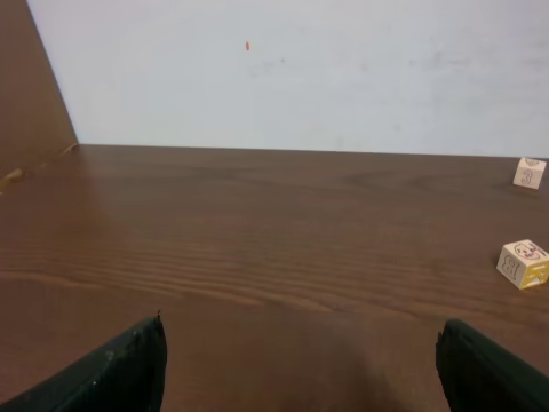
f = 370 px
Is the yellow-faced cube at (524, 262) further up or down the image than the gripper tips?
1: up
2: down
1
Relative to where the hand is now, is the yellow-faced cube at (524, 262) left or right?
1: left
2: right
2
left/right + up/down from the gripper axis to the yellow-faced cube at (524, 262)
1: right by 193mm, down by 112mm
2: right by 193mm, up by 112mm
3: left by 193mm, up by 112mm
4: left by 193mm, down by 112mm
1
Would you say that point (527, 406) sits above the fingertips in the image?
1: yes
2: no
2
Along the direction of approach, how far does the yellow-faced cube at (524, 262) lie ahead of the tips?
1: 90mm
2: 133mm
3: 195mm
3
